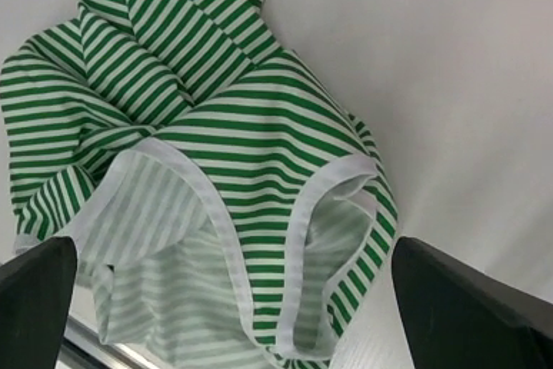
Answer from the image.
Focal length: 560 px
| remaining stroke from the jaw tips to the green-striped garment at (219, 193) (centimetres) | 14 |
